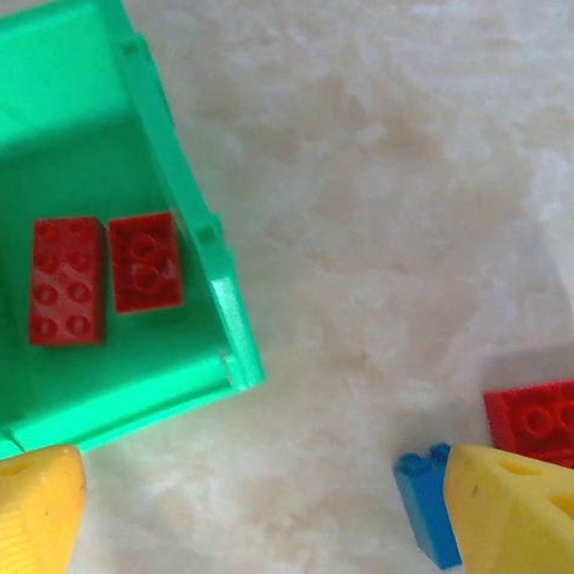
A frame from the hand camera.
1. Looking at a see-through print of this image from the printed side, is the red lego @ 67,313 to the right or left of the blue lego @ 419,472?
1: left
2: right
1
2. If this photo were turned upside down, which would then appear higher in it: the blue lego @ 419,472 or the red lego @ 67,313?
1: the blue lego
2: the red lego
1
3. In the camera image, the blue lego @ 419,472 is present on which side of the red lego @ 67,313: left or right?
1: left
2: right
2
